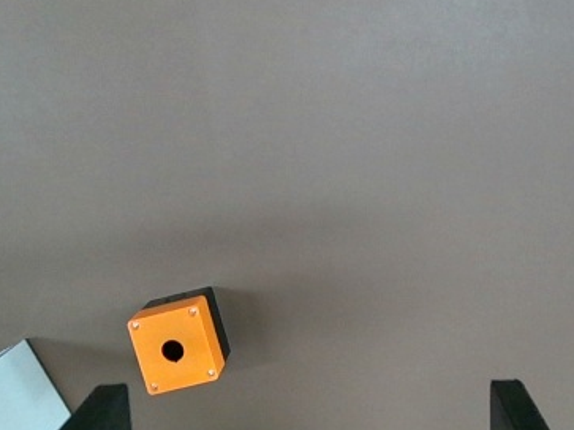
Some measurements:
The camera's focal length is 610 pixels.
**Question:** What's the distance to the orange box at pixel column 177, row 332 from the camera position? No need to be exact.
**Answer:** The orange box at pixel column 177, row 332 sits about 59 centimeters away.

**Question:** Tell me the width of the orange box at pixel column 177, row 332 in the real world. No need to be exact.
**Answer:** Around 9 centimeters, I'd say.

